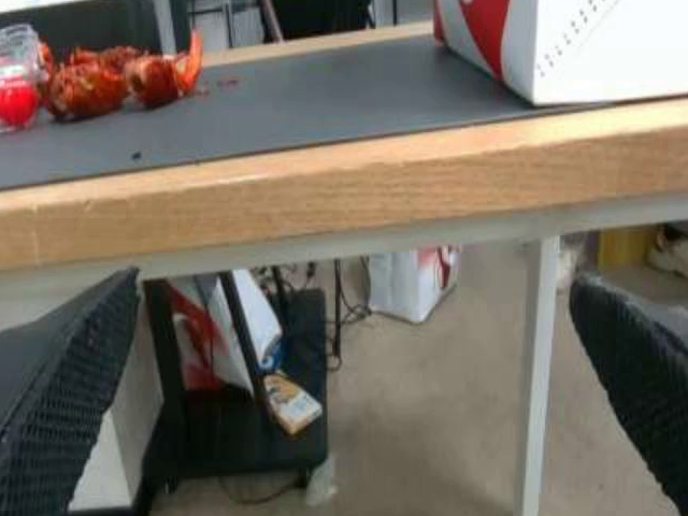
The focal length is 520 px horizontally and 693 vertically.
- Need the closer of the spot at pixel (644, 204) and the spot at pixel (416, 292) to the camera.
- Looks like the spot at pixel (644, 204).
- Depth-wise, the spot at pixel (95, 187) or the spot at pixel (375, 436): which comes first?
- That would be the spot at pixel (95, 187).
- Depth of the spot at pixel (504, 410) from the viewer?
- Maybe 1.363 m.
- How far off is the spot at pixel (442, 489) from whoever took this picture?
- It's roughly 1.169 m from the lens.
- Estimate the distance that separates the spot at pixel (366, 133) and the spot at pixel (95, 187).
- Roughly 0.124 m in a straight line.
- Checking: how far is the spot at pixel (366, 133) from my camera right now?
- Approximately 0.242 m.
